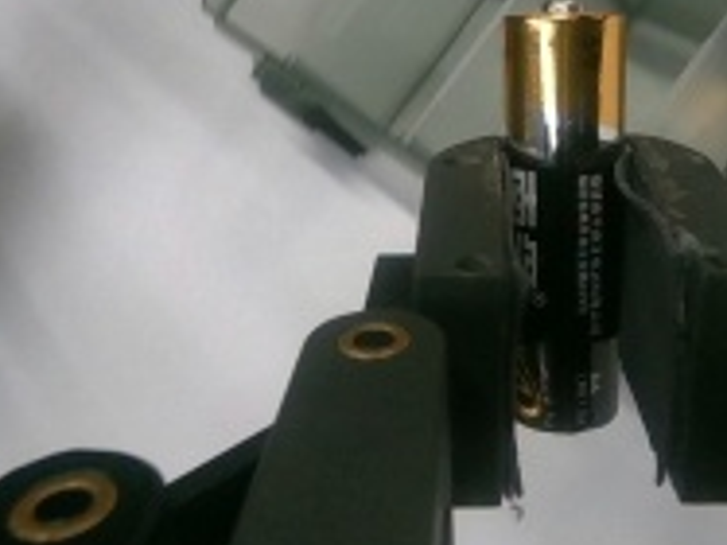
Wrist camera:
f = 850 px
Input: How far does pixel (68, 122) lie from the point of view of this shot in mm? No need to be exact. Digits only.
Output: 344
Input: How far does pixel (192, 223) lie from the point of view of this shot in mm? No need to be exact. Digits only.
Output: 284
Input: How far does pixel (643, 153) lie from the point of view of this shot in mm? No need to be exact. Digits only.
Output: 89
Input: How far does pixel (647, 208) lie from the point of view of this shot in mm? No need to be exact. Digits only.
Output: 79
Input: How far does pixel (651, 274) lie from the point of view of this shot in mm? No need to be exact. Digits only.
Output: 79
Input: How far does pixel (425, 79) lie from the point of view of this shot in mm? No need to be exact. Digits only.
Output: 246
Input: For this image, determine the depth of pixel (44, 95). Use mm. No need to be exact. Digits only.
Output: 360
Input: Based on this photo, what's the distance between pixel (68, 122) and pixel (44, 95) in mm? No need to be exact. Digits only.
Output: 25
